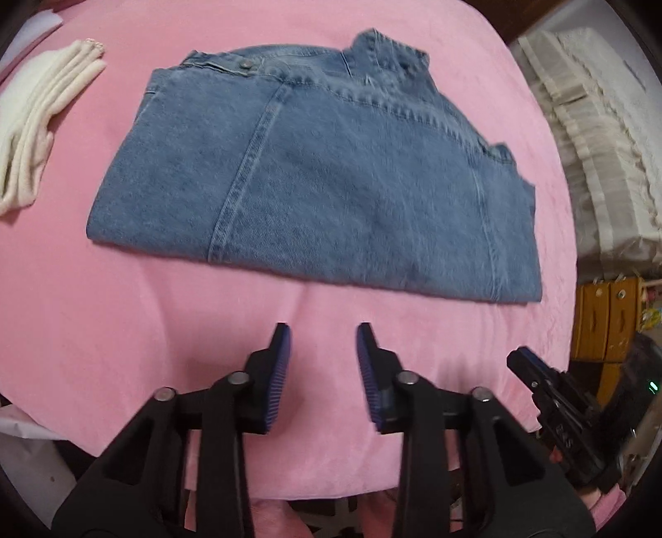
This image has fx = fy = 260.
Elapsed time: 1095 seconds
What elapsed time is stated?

1095 seconds

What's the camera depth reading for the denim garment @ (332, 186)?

243 mm

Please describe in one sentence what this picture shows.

The picture shows a folded blue denim garment lying on a pink cloth surface, with a white folded item to the left and black gripper jaws in the foreground.

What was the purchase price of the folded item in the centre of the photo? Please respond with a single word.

Unknown

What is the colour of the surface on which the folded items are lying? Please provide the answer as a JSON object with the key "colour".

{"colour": "pink"}

